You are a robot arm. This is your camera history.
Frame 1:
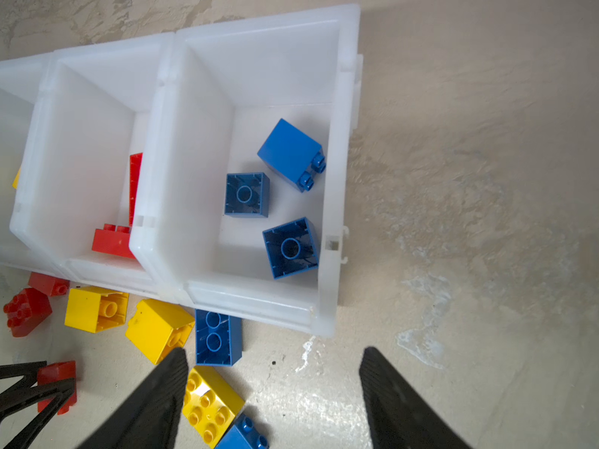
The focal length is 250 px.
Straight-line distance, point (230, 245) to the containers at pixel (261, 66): 13.5 centimetres.
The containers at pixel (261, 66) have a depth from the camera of 17.8 centimetres.
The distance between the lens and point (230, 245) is 22.1 centimetres.
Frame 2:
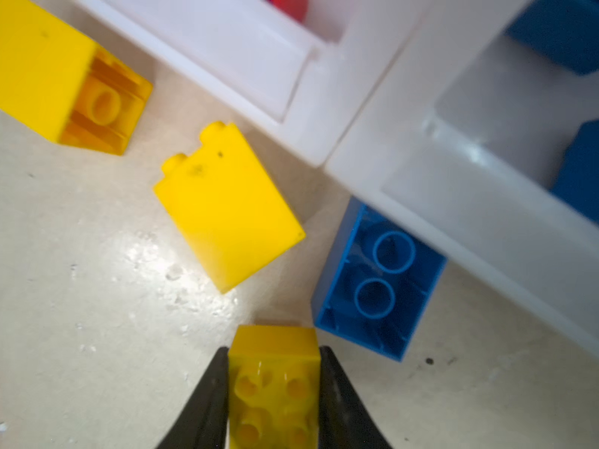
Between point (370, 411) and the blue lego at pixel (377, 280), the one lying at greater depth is point (370, 411).
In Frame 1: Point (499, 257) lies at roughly 18.7 centimetres from the camera.
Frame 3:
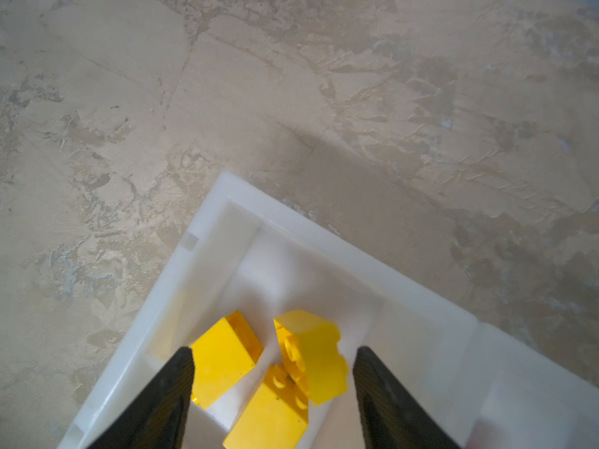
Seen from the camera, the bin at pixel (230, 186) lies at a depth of 11.5 centimetres.
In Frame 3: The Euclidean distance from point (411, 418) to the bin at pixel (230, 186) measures 9.9 centimetres.
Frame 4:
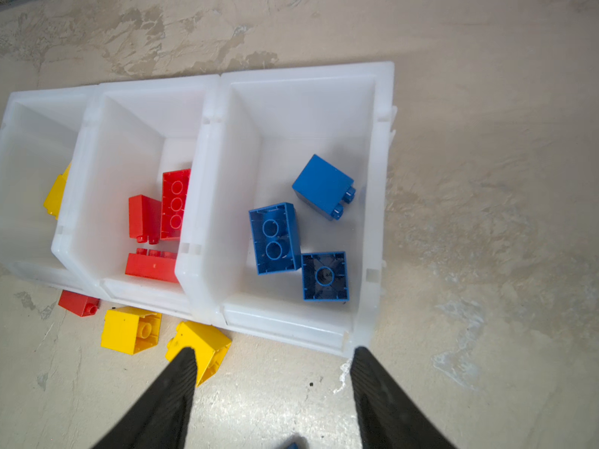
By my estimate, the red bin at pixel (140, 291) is 20.9 centimetres from the camera.
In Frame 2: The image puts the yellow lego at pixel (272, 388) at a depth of 8.4 centimetres.
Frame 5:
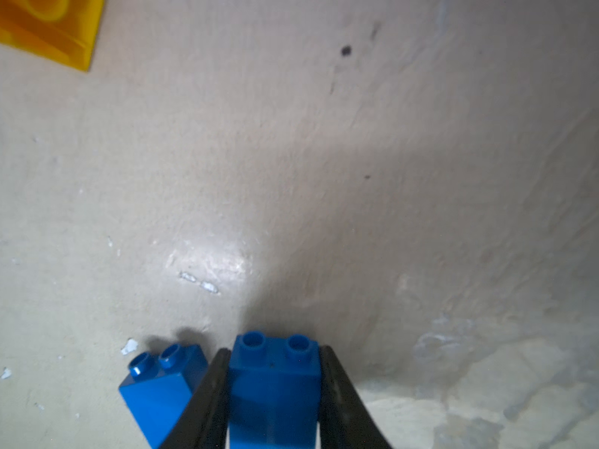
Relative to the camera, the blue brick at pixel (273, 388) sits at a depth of 8.2 centimetres.
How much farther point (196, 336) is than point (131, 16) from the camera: 2.8 centimetres.
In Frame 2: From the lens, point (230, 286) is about 7.7 centimetres away.
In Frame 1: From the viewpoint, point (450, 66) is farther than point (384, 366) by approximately 12.2 centimetres.
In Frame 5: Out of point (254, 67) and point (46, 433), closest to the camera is point (254, 67).
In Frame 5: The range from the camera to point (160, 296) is 10.3 centimetres.
